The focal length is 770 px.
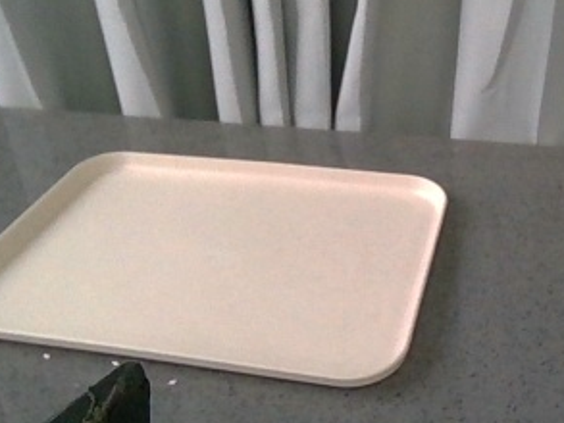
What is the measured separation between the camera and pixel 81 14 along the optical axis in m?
0.770

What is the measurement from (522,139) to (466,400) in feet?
1.045

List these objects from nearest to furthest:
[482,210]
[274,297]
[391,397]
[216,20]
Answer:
[391,397], [274,297], [482,210], [216,20]

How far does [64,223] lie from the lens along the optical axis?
2.015 ft

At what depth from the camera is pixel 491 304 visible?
48.2 cm

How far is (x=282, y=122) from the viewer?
73.5 centimetres

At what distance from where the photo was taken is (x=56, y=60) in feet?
2.640

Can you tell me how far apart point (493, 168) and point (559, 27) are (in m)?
0.128

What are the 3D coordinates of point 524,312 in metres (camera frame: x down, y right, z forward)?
(0.065, 0.154, 0.472)

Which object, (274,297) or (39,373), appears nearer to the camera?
(39,373)

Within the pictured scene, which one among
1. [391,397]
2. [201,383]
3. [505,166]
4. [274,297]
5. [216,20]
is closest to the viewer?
[391,397]

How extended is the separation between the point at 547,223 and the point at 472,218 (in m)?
0.057

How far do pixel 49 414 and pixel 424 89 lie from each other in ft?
1.375

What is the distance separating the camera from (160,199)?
0.636 metres

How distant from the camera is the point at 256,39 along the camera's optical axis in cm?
68.5

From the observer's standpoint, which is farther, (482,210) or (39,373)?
(482,210)

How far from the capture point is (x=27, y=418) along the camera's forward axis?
1.455 ft

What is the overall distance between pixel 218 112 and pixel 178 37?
79mm

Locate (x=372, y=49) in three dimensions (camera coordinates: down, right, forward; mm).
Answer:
(-141, 79, 662)

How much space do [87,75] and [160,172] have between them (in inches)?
7.67

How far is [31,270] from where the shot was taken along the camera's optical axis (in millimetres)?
564

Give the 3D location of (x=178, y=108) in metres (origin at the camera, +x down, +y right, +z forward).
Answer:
(-0.102, -0.100, 0.786)

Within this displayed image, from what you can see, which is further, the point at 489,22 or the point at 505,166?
the point at 505,166
